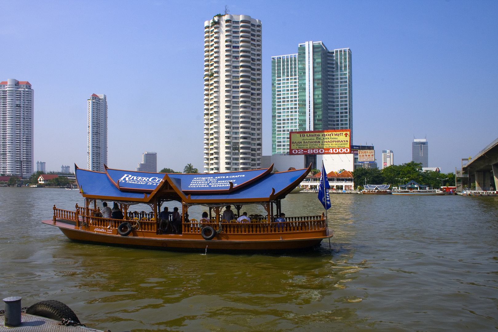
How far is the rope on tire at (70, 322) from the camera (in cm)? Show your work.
Edge pixels: (58, 324), (84, 325)
True size ≈ 30.8 cm
Apparent size = √((84 - 58)² + (325 - 324)²) = 26 px
Focal length ≈ 350 px
Distance from the camera = focal length × true size / apparent size = 350 × 30.8 / 26 = 414.6 cm
